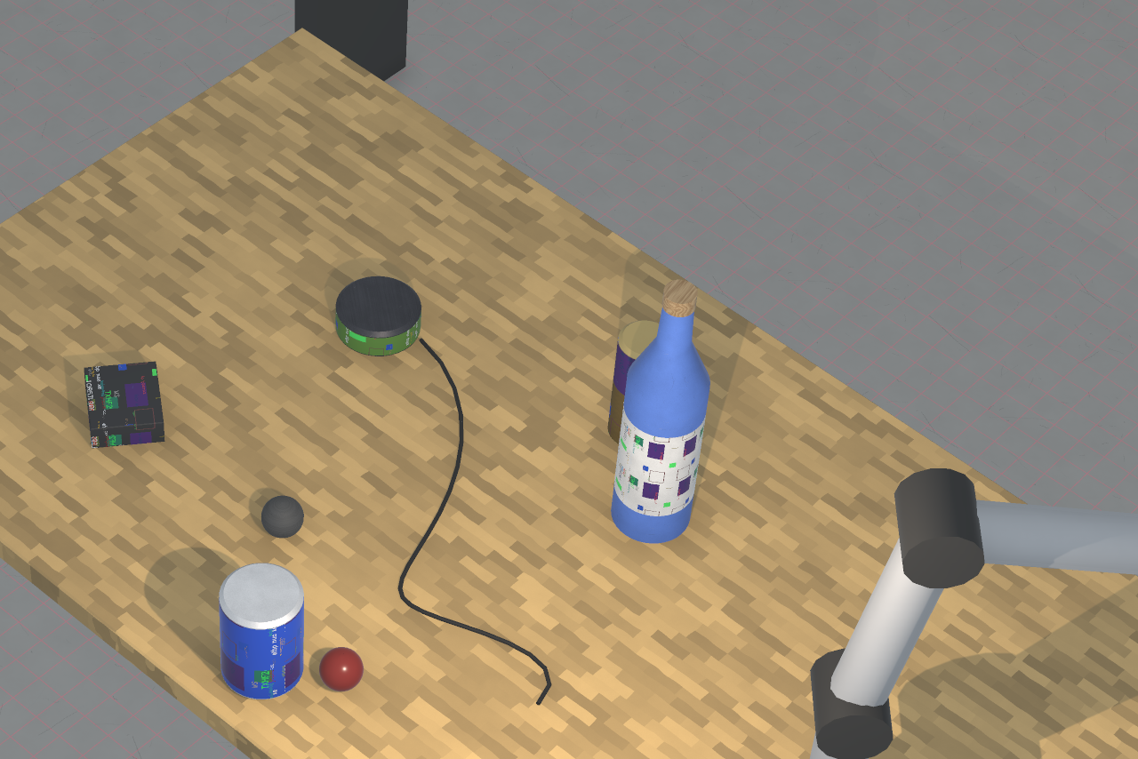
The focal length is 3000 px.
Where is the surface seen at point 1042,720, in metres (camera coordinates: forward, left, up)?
(2.723, -0.429, -0.309)

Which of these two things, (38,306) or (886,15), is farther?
(886,15)

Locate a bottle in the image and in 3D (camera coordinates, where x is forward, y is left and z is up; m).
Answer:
[662, 427], at (2.713, -0.085, -0.043)

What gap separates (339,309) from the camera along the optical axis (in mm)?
2966

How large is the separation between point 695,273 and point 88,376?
1.431 metres

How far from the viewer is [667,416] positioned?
2.702m

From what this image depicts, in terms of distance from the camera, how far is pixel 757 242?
421.4 cm

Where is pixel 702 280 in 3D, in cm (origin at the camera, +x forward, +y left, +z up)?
(415.5, -18.5, 13.7)

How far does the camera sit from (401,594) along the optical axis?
2.766m

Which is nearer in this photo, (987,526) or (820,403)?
(987,526)

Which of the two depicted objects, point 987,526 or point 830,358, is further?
point 830,358

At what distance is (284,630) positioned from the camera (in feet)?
8.570

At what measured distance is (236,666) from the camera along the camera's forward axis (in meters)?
2.648

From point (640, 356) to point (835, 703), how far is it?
0.409 metres

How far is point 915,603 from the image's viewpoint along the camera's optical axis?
7.733 feet

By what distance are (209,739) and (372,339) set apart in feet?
2.668

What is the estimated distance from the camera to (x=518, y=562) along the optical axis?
2.807 m

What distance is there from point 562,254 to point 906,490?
0.833 metres
